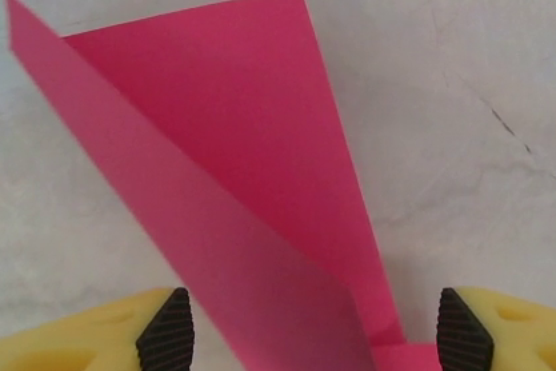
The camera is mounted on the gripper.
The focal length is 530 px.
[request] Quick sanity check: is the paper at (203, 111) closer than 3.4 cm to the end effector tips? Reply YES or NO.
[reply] NO
